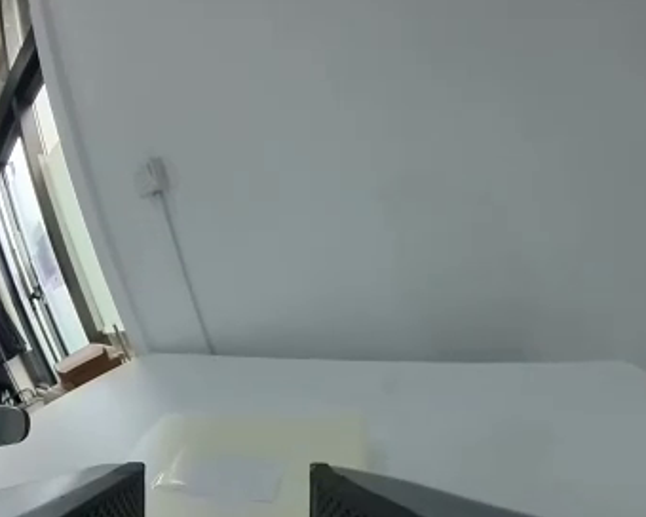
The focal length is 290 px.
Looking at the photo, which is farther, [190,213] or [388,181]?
[190,213]

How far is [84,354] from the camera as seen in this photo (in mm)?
736

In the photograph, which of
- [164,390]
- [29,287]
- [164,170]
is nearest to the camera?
[164,390]

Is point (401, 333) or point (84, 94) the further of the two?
point (84, 94)

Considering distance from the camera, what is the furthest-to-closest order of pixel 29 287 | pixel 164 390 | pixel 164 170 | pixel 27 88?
pixel 29 287 → pixel 27 88 → pixel 164 170 → pixel 164 390

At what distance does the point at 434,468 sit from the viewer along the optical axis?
23.8cm

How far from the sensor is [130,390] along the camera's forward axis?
20.31 inches

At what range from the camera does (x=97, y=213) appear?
2.440 ft

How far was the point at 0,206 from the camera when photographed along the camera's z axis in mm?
1580

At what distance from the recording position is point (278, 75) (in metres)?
0.542

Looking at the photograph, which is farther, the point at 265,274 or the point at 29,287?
the point at 29,287

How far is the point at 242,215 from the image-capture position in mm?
619

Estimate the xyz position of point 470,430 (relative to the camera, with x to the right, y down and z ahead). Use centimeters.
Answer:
(16.9, 16.9, 27.9)

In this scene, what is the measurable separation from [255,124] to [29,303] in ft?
8.688

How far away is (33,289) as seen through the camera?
154.2 cm

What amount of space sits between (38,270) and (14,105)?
1277 mm

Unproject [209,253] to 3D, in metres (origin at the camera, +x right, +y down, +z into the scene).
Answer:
(-0.267, -0.018, 0.661)

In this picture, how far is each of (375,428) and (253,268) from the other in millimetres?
428

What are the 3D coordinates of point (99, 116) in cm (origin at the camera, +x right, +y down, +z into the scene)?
(-62.5, -47.9, 68.3)

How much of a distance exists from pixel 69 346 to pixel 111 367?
5.015 feet

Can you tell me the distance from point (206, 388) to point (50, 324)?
2.266 meters

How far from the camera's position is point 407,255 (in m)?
0.539

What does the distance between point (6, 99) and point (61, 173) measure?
2.852ft
